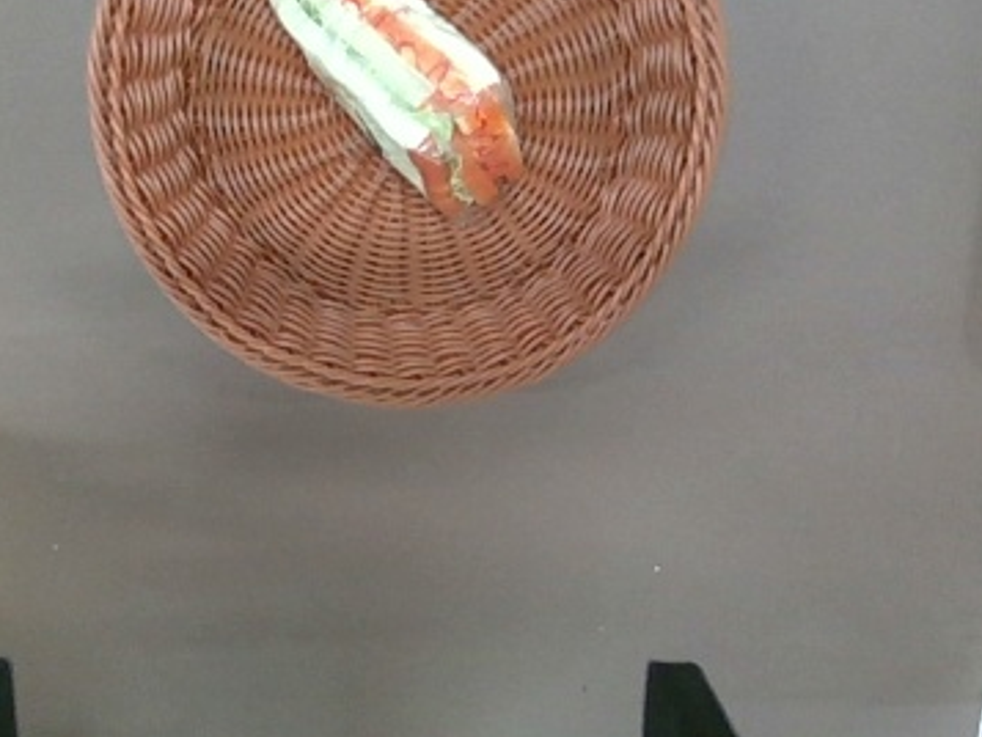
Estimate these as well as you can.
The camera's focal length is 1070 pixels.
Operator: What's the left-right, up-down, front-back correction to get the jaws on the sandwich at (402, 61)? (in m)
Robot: Right: 0.008 metres, up: 0.117 metres and forward: 0.292 metres
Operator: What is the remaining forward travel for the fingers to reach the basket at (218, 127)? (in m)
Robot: ~0.395 metres
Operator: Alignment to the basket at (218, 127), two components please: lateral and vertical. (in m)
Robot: Left: 0.086 metres and up: 0.093 metres
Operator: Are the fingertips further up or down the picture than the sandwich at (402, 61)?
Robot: Down
